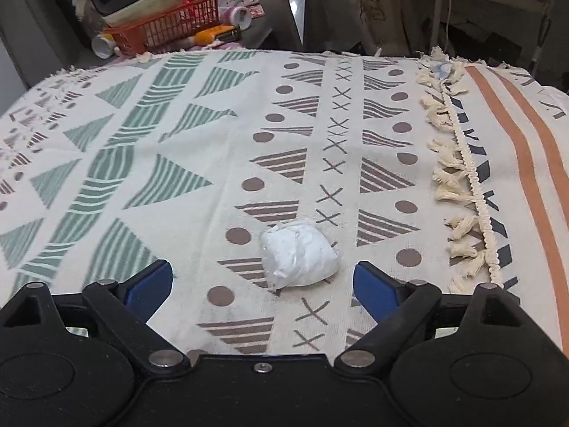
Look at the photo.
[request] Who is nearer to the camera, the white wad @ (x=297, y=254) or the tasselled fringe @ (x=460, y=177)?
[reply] the white wad
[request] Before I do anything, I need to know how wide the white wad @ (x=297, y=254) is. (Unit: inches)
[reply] about 1.7 in
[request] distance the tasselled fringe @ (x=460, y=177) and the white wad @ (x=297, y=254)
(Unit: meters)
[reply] about 0.154 m
